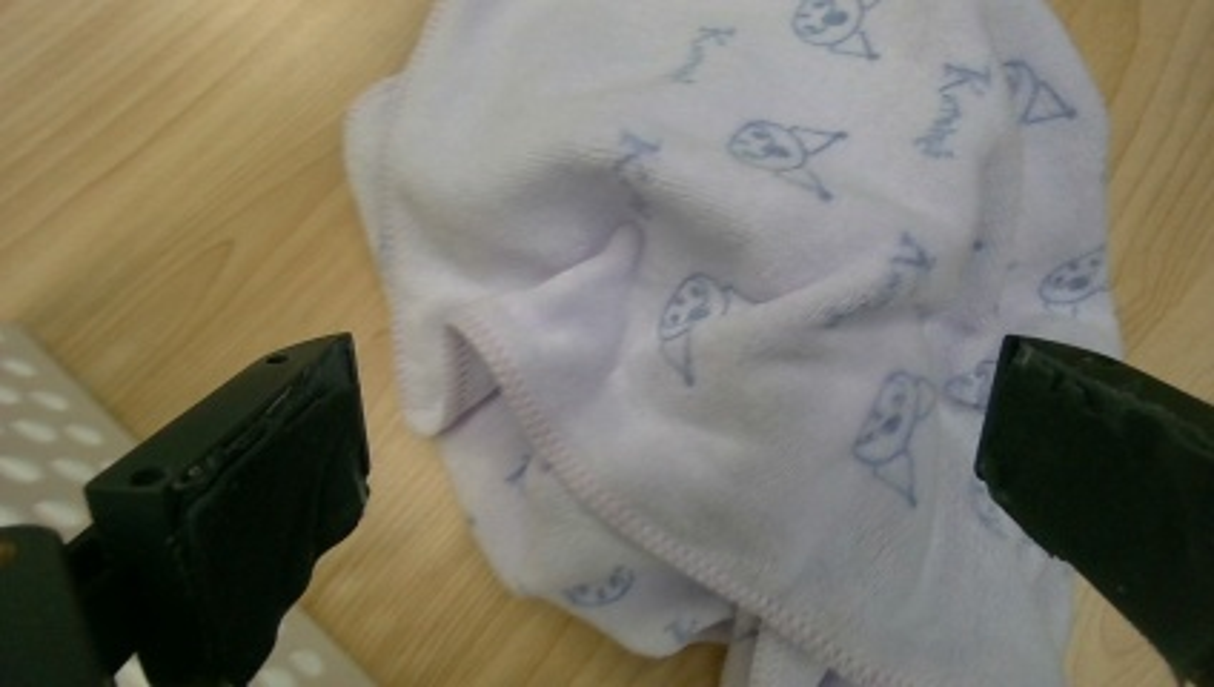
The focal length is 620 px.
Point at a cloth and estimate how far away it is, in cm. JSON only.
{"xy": [745, 287], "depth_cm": 13.5}
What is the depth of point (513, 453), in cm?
17.3
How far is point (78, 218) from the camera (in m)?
0.21
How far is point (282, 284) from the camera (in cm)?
20.4
